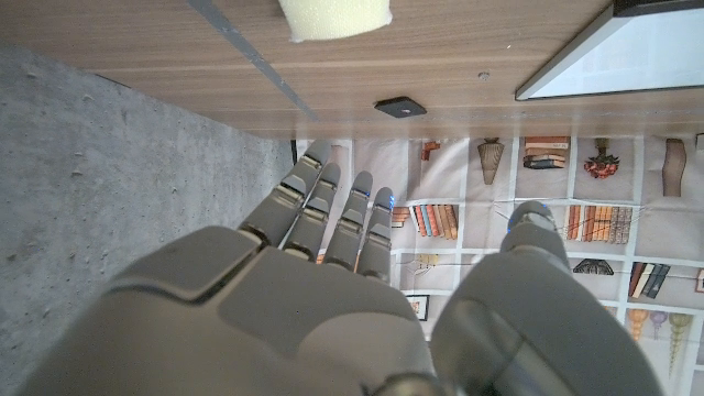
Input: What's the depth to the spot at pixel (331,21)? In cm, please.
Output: 17.5 cm
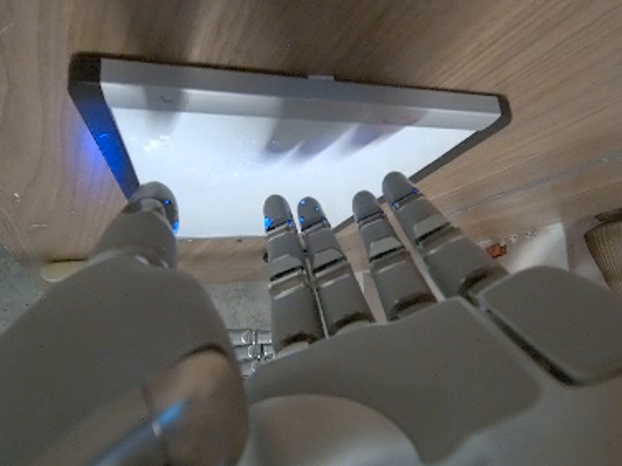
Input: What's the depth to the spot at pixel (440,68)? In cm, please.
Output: 21.6 cm
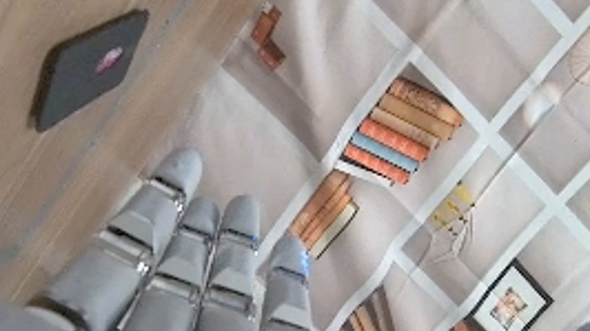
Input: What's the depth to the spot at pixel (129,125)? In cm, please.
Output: 50.7 cm
